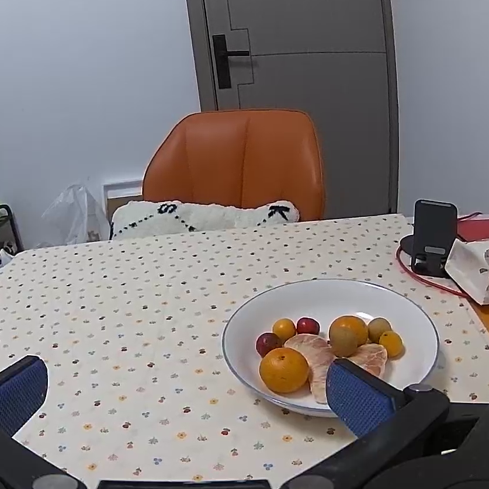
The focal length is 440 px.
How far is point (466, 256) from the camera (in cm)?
45.2
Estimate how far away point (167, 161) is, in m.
1.094
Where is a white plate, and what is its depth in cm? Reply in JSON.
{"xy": [319, 298], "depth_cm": 47.1}
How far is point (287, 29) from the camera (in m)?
1.648
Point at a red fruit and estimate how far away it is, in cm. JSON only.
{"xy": [267, 340], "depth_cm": 41.4}
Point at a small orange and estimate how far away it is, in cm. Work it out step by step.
Position in the image: (283, 367)
Endpoints: (263, 381), (305, 358)
Size in pixels = √((305 - 263)² + (381 - 358)²) = 48 px
Real size ≈ 4.2 cm
Depth = focal length · real size / size in pixels = 440 · 4.2 / 48 = 38.5 cm
